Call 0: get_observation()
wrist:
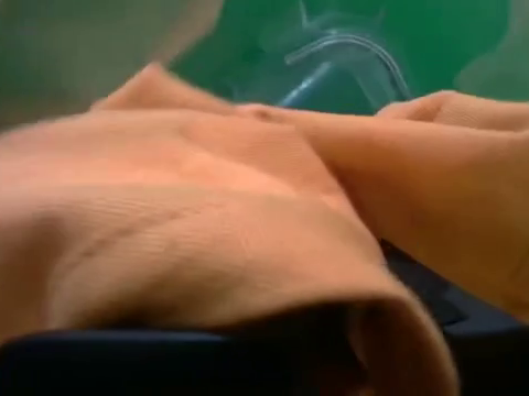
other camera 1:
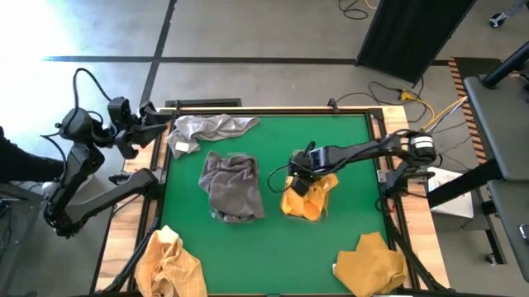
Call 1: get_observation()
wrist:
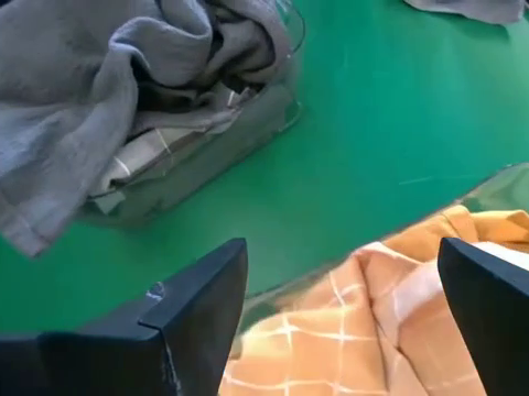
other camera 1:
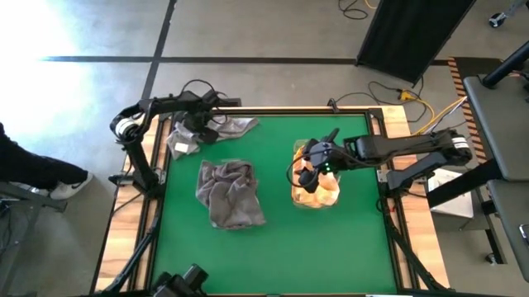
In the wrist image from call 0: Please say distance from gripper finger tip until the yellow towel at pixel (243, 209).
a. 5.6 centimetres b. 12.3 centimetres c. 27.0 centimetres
a.
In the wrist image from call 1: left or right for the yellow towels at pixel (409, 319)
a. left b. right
b.
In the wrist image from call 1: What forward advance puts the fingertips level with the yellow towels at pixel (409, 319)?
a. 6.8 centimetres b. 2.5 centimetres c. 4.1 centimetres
a.
